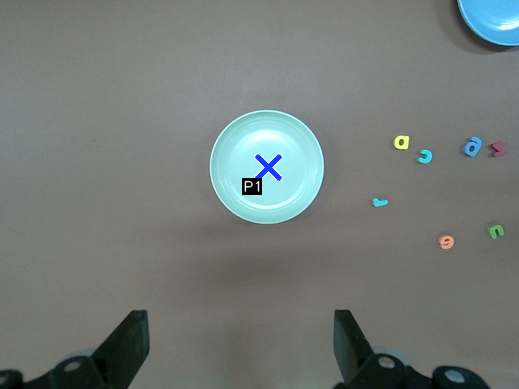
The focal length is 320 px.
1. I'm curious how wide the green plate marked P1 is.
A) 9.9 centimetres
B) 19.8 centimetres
B
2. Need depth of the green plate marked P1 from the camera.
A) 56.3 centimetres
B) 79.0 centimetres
A
